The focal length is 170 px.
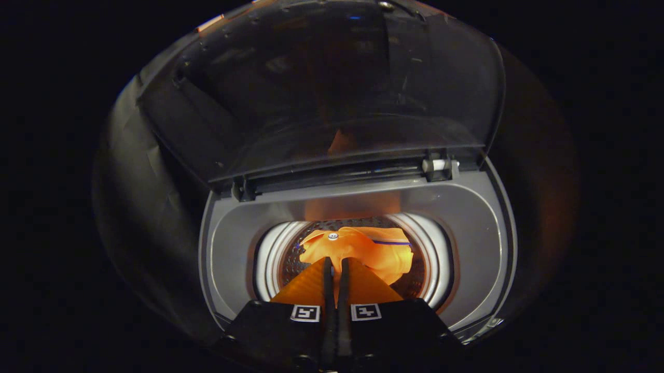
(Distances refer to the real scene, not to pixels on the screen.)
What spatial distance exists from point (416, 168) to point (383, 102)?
3.45 inches

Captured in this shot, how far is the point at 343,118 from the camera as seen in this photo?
0.140 m

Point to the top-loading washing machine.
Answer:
[233,243]

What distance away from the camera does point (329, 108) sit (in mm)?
130

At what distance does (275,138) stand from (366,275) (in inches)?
6.43

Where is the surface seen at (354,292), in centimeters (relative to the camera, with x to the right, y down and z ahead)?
(1.0, 7.1, 8.9)

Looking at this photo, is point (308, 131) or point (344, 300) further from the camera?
point (308, 131)

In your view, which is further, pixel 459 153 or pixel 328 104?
pixel 459 153

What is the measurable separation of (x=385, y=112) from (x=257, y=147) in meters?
0.135

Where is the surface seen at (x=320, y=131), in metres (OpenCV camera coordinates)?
(-0.016, -0.067, 0.151)

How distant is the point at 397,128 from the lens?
145mm

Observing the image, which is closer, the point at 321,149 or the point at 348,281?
the point at 348,281

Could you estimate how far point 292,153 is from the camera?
17.1 centimetres

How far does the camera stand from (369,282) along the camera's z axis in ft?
0.333

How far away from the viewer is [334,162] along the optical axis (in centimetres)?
18.0

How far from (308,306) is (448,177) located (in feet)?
0.583

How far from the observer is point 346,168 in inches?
7.20

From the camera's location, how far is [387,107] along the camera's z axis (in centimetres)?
12.7
